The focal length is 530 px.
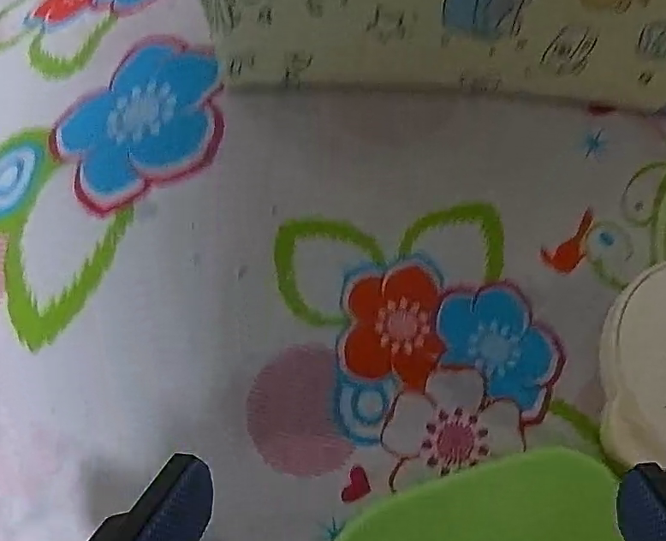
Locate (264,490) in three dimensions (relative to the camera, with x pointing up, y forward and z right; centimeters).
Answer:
(-6.2, 13.9, -2.1)

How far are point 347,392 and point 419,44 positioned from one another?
4.82 inches

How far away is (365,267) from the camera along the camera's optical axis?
168mm

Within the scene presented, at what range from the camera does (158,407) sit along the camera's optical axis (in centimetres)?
15.2

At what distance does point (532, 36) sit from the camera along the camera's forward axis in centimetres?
16.3

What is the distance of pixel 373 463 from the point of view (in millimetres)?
140

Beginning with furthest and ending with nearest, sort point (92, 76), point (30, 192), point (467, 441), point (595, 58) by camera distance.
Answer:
point (92, 76) > point (30, 192) > point (595, 58) > point (467, 441)

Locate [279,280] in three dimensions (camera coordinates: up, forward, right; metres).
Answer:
(-0.003, 0.168, -0.017)

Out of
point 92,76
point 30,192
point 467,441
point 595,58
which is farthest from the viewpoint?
point 92,76

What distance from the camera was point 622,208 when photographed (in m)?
0.173

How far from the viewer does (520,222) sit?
0.172 meters

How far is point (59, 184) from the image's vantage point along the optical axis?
195mm

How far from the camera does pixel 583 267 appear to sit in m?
0.163

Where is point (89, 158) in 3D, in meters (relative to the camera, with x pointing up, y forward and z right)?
(0.047, 0.199, -0.102)

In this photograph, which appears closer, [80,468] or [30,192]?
[80,468]

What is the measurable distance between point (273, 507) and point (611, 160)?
0.174 m

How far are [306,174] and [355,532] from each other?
12.0 centimetres

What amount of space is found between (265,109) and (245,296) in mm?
80

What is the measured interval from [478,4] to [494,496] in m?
0.154

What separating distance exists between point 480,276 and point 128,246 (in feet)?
0.399

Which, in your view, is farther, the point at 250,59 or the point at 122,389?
the point at 250,59

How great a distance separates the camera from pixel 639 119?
0.632 feet

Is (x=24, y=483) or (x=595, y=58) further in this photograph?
(x=595, y=58)
